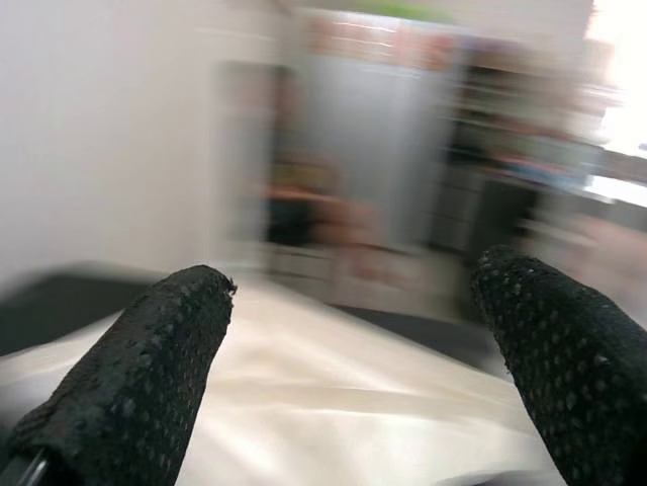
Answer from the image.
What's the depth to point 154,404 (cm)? 6.1cm
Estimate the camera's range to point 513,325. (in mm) 82mm
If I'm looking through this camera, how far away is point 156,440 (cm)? 6.1cm
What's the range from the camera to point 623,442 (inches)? 2.2in
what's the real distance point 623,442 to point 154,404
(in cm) 6.7cm
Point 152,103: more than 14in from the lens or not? Yes
